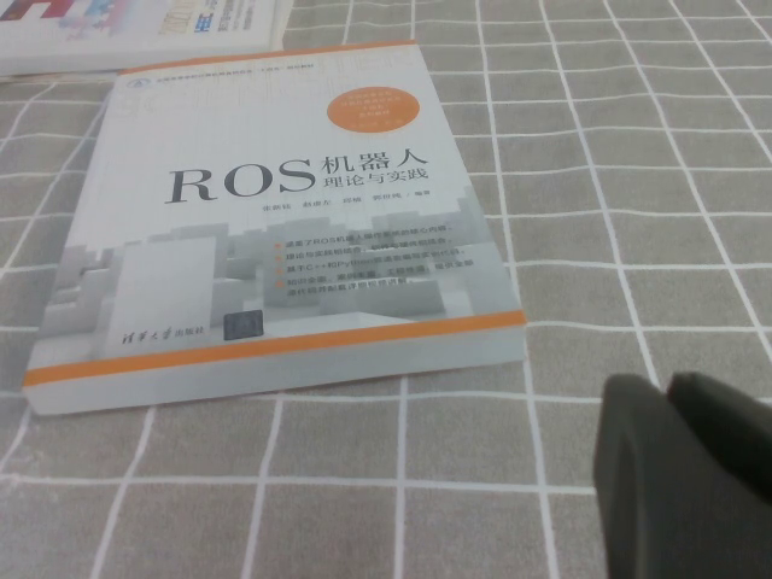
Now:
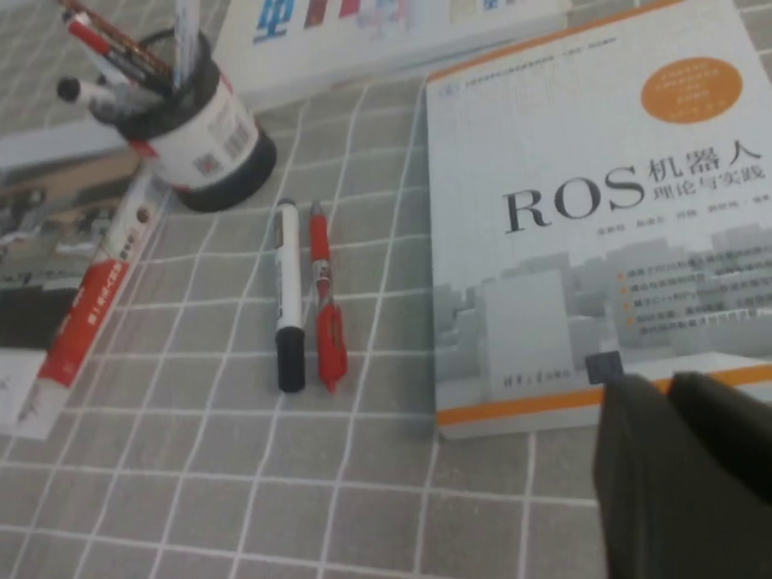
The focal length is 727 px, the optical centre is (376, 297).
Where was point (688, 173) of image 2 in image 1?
[359, 169]
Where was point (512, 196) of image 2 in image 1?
[180, 172]
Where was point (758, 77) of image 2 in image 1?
[432, 106]
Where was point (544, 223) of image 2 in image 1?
[209, 198]
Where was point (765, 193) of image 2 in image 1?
[426, 189]
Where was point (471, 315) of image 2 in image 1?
[101, 274]
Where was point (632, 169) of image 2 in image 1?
[307, 162]
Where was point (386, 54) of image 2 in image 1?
[81, 54]
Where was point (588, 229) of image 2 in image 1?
[253, 206]
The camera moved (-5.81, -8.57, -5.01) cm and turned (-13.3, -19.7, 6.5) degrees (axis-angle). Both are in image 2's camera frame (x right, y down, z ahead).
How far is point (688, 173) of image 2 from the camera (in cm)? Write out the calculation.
Same point in image 1: (359, 169)
Lens distortion: small
Without the rotation = (359, 169) rotated by (13.3, 19.7, -6.5) degrees = (599, -41)
Parallax in y = -41 - 173 = -214 px
Pixels from centre = -41 - 297 = -338 px
Depth = (focal length · move down - pixels from centre · move ahead) / parallax = (727 · (-8.57) - (-338) · (-5.01)) / (-214) = (-6230.39 - 1693.38) / (-214) = -7923.77 / (-214) = 37.0 cm
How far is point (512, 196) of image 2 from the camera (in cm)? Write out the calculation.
Same point in image 1: (180, 172)
Lens distortion: small
Without the rotation = (180, 172) rotated by (13.3, 19.7, -6.5) degrees = (408, 5)
Parallax in y = 5 - 196 = -191 px
Pixels from centre = 5 - 297 = -292 px
Depth = (focal length · move down - pixels from centre · move ahead) / parallax = (727 · (-8.57) - (-292) · (-5.01)) / (-191) = (-6230.39 - 1462.92) / (-191) = -7693.31 / (-191) = 40.3 cm
